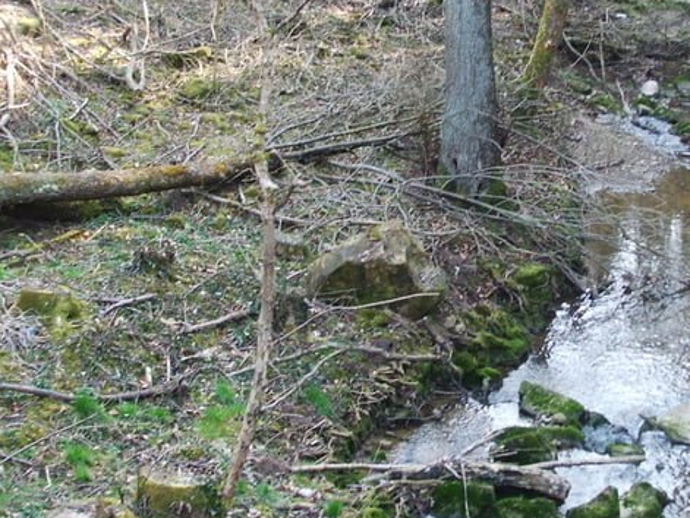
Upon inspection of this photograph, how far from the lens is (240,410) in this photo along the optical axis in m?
7.15

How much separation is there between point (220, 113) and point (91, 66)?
1.77m

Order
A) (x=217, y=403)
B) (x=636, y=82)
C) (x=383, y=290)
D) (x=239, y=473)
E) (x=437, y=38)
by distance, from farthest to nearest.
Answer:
(x=636, y=82) → (x=437, y=38) → (x=383, y=290) → (x=217, y=403) → (x=239, y=473)

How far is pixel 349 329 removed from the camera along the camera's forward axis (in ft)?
27.9

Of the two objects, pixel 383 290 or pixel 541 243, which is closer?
pixel 383 290

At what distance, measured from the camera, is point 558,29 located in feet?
41.4

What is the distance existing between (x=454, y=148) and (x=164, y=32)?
535 cm

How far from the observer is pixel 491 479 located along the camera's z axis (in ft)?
23.4

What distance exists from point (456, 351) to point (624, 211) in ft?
17.5

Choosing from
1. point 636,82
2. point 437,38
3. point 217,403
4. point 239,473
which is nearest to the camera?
point 239,473

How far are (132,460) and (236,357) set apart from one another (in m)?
1.60

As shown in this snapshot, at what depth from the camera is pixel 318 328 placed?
333 inches

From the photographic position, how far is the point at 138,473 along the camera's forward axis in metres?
5.71

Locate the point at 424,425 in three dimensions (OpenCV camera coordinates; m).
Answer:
(0.69, 1.44, 8.13)

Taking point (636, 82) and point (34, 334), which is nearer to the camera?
point (34, 334)

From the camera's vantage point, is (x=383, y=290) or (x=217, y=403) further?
(x=383, y=290)

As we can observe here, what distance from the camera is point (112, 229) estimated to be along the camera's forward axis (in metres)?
9.02

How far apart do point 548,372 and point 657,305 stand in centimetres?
222

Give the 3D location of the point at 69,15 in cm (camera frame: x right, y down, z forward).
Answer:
(-375, -337, 1338)

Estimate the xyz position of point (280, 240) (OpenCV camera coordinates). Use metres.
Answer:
(-0.61, -0.18, 9.24)

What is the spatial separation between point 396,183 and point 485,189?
3.96 ft

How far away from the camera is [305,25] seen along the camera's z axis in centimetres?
1436

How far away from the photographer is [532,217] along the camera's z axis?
10331mm
